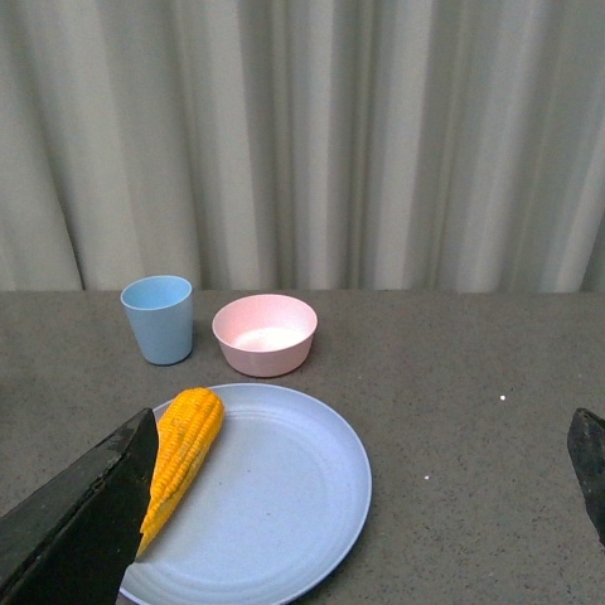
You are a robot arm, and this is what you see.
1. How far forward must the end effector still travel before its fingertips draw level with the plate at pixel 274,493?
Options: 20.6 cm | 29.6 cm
20.6 cm
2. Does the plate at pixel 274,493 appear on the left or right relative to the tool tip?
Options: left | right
left
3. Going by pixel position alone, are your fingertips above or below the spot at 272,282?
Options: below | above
below
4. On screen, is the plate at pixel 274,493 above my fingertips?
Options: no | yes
no
